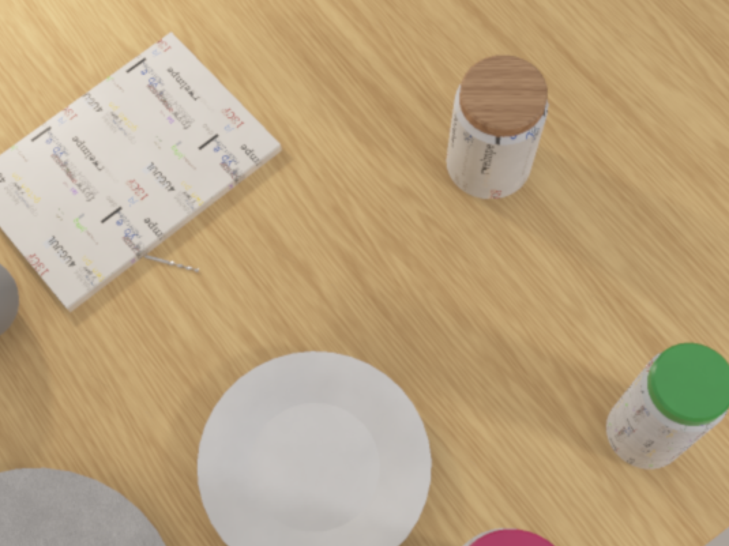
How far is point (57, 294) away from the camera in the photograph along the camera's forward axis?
89.3 centimetres

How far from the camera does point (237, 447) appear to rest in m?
0.844

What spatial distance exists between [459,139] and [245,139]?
197mm

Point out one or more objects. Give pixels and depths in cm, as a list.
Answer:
- book [121, 169]: 93.9 cm
- jar [496, 125]: 82.8 cm

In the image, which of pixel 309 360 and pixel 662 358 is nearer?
pixel 662 358

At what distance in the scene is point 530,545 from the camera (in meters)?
0.680

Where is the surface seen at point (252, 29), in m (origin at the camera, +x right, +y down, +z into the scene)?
(-0.105, -0.228, 1.006)

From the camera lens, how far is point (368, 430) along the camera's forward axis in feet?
2.802

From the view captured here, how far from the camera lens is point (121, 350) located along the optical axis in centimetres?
88.4

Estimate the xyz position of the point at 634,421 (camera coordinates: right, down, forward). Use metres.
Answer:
(0.192, 0.106, 0.776)

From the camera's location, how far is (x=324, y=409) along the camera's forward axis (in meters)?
0.861

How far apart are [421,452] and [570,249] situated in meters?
0.220

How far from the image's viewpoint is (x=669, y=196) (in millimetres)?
937

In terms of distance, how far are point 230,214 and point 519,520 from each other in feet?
1.156

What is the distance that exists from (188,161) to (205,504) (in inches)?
11.98

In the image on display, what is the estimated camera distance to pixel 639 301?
0.900 metres
